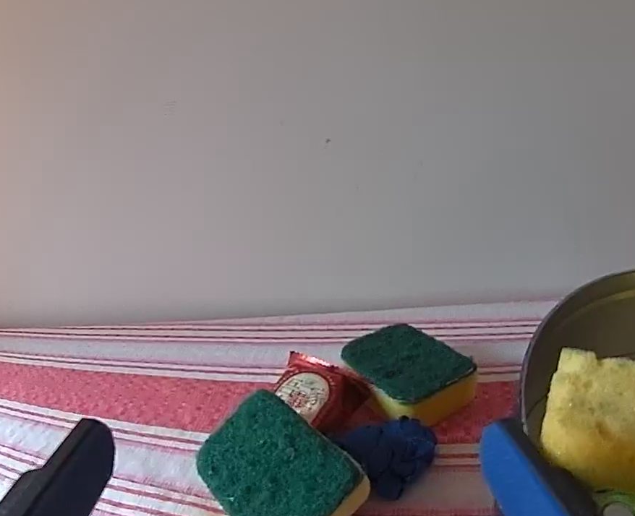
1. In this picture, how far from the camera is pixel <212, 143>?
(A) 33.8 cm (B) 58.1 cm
A
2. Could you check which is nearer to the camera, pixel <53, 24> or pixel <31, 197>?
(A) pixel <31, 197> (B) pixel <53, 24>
B
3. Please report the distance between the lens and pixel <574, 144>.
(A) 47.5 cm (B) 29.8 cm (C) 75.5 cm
B
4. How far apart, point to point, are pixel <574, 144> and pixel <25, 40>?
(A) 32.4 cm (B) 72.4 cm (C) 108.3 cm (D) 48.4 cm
D
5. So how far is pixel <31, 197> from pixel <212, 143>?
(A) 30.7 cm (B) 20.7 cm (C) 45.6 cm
B
